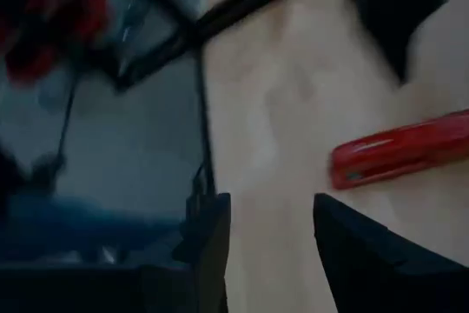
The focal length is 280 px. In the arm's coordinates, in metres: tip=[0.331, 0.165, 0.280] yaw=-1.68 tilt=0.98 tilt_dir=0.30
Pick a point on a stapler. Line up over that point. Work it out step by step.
Stapler: at (413, 149)
Spot straight below the gripper: (374, 276)
Gap right in the picture ~ 0.072 m
Gap up in the picture ~ 0.122 m
Picture right, in the arm's axes = (cos(yaw), sin(yaw)) = (cos(-1.68), sin(-1.68)) = (-0.109, -0.994)
Picture up, in the arm's axes = (-sin(yaw), cos(yaw)) = (0.994, -0.109)
Move = gap right * picture right + gap up * picture up = 0.072 * (-0.109, -0.994) + 0.122 * (0.994, -0.109) = (0.113, -0.085) m
Goal = tip + move = (0.331, 0.165) + (0.113, -0.085) = (0.444, 0.080) m
Distance to move = sqrt(0.113**2 + (-0.085)**2) = 0.141 m
Already lined up (within 0.02 m)? 0.141 >= 0.02, so no
